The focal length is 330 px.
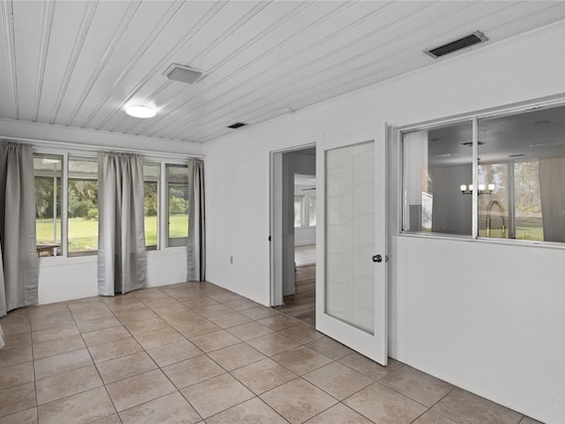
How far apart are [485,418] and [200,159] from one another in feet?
18.0

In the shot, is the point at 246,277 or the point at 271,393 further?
the point at 246,277

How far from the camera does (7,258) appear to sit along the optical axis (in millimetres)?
4384

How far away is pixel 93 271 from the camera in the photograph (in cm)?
519

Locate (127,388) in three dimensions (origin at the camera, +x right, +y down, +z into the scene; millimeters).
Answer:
(-1241, 1416, 2589)

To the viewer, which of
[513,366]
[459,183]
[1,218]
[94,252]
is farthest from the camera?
[94,252]

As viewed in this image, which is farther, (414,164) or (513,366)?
(414,164)

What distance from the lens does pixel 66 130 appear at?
498 centimetres

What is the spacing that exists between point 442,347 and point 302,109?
290 cm

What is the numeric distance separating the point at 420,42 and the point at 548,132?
1.09 meters

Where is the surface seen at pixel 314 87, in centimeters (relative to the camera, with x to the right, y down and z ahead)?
(32, -125, 327)

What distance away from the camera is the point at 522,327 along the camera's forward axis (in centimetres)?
231

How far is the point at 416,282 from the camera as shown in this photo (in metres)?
2.93

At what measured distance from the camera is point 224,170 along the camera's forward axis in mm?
5655

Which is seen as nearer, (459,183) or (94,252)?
(459,183)

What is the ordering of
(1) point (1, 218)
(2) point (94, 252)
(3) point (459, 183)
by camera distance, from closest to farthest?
(3) point (459, 183)
(1) point (1, 218)
(2) point (94, 252)

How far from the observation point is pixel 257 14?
2011 millimetres

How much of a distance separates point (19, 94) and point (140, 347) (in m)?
3.01

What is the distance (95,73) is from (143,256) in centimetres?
340

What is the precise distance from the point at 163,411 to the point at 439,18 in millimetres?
3215

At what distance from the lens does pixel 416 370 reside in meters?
2.89

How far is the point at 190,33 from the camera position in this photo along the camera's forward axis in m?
2.22

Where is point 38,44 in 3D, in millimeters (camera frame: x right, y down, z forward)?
(-1809, -1241, 2377)
